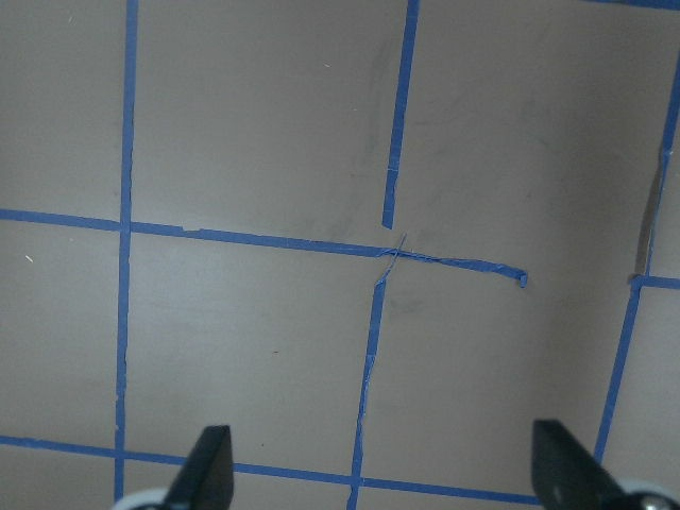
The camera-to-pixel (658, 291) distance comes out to 18.2 in.
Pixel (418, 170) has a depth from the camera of 17.7 in.
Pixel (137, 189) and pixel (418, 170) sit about 10.2 in from each other.
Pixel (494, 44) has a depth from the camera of 16.8 in.
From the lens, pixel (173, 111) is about 17.5 in away.
